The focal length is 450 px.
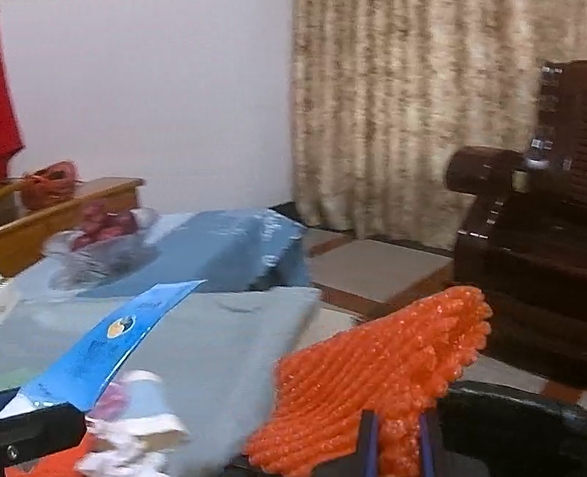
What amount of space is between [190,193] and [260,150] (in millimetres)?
515

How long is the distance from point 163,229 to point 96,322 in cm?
52.4

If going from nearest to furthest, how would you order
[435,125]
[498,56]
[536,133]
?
1. [536,133]
2. [498,56]
3. [435,125]

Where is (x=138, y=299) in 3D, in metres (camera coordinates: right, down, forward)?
(-0.082, 0.029, 0.222)

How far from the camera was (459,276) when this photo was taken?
1261 millimetres

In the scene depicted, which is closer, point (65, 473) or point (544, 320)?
point (65, 473)

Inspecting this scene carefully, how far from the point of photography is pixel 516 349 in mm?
1228

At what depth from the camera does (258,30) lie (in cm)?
240.9

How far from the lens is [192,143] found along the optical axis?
2288 mm

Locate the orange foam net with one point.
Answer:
[375,378]

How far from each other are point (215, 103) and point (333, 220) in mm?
985

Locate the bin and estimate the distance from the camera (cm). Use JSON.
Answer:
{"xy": [578, 443], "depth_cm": 26.4}

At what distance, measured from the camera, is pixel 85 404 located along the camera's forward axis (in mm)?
161

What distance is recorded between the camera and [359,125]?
237.7 centimetres

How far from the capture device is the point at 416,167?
7.218 feet

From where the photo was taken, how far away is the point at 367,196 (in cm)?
245.0

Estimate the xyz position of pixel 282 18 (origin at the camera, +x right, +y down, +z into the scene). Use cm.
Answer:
(-13.6, -135.1, 250.5)

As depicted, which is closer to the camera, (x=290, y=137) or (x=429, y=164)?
(x=429, y=164)

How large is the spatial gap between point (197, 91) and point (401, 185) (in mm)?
1200
